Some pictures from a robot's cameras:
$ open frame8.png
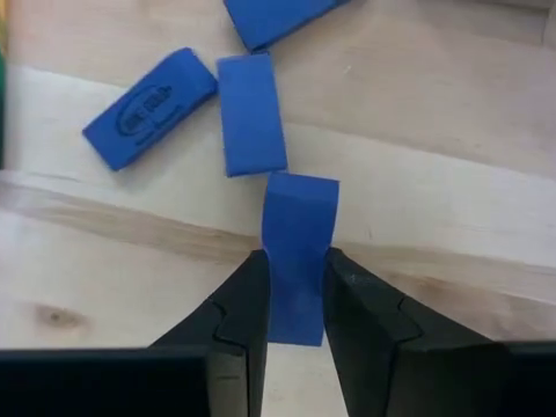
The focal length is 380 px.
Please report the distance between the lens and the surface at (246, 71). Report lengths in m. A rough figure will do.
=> 0.13m
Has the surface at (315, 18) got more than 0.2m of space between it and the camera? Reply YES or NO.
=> NO
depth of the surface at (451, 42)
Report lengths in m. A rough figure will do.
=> 0.14m
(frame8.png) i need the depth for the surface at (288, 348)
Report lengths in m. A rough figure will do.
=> 0.14m
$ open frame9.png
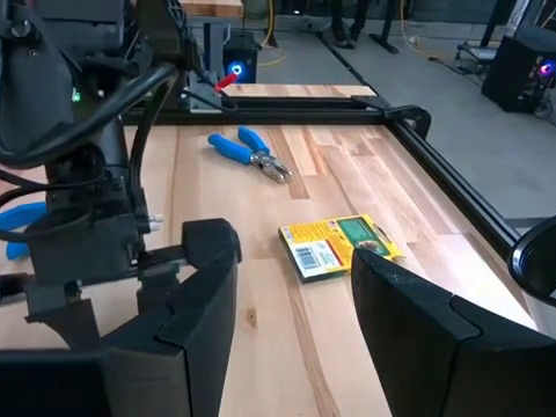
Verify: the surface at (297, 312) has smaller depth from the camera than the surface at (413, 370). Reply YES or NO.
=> NO
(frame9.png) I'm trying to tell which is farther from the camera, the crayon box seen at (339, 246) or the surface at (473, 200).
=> the surface at (473, 200)
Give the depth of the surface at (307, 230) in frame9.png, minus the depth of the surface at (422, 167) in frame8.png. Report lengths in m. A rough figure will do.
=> 0.27m
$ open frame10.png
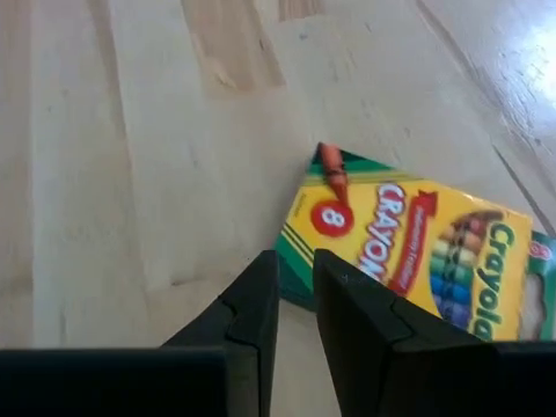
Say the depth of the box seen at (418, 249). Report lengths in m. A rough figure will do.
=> 0.15m
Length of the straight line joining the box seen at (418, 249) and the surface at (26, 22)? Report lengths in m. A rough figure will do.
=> 0.25m
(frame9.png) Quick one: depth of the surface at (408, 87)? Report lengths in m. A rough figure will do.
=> 3.32m
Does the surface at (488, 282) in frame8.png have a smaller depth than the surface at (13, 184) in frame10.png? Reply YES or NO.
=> YES
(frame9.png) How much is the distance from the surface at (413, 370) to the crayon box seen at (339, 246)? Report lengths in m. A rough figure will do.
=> 0.32m
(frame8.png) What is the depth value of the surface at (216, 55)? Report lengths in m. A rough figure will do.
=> 0.14m
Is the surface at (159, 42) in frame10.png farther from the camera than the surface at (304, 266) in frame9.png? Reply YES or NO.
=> NO
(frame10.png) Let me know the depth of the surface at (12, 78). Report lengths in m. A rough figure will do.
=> 0.20m
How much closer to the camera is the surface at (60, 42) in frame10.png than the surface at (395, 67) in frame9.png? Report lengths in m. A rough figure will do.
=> 3.46m
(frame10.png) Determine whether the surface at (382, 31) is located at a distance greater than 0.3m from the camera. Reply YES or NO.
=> NO
